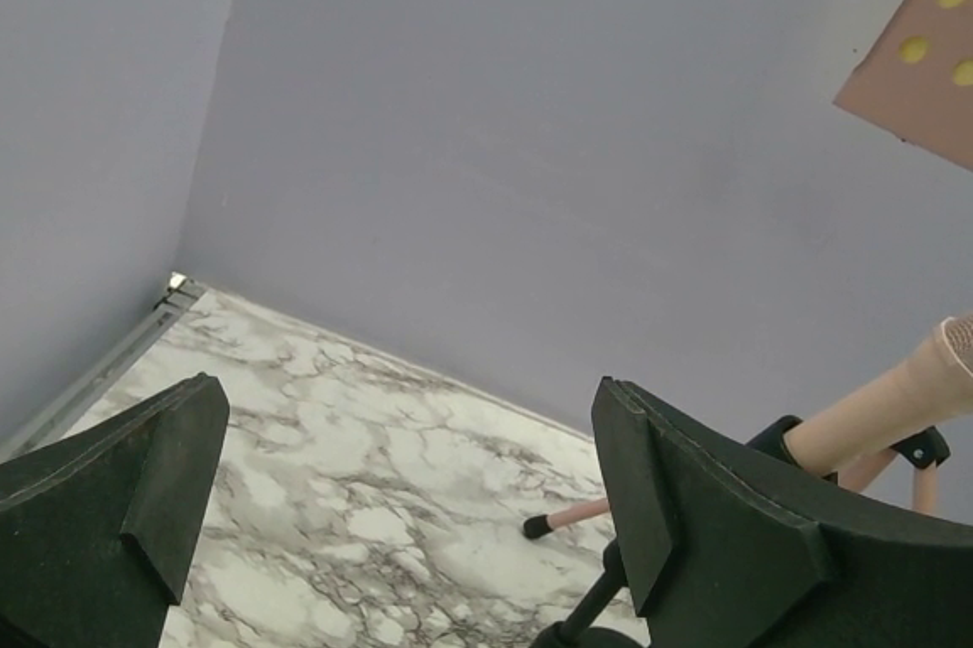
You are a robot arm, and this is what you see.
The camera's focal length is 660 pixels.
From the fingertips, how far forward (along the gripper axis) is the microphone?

102 mm

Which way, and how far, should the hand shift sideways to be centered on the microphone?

Right by 256 mm

